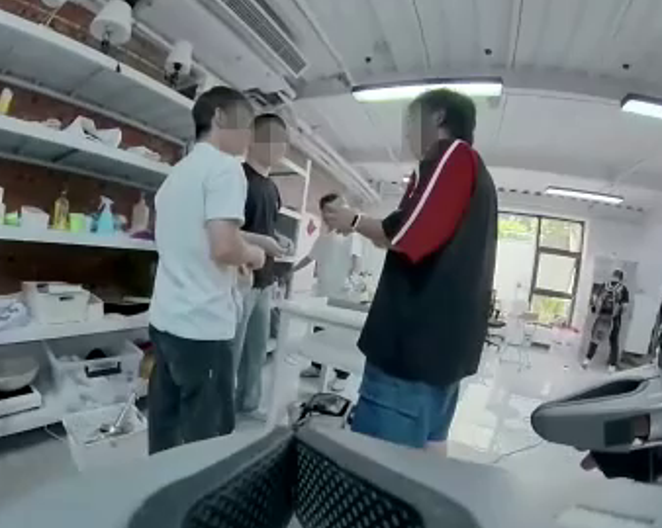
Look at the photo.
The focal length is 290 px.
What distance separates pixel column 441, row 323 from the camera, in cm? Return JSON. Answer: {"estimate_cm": 77.5}
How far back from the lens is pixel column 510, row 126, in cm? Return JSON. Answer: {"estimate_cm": 315.2}
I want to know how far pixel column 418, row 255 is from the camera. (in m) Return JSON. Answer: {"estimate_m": 0.768}
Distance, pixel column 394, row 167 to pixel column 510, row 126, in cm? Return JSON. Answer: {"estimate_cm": 182.6}
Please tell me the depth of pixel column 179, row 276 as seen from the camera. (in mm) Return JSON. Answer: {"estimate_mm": 810}
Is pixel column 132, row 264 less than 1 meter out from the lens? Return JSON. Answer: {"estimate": false}
